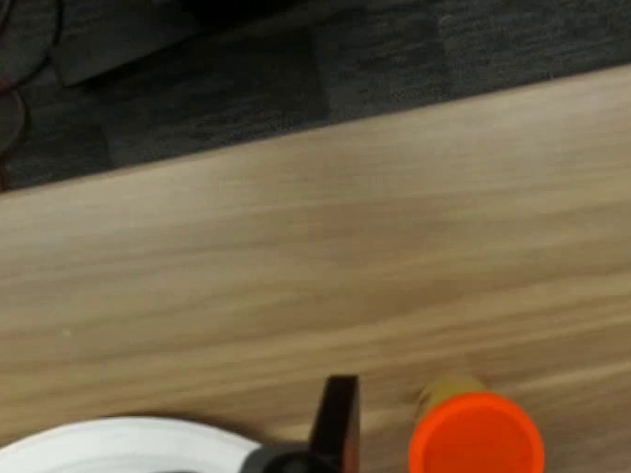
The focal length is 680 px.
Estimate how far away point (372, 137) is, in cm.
28.3
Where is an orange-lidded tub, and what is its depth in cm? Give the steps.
Position in the image: (477, 459)
Edge pixels: (411, 440), (543, 470)
Span in pixels = √((543 − 411)² + (470 − 440)²) = 135 px
Actual span ≈ 5.1 cm
Depth = focal length × actual span / span in pixels = 680 × 5.1 / 135 = 25.7 cm
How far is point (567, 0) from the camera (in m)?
1.346
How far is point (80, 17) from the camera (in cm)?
126.5
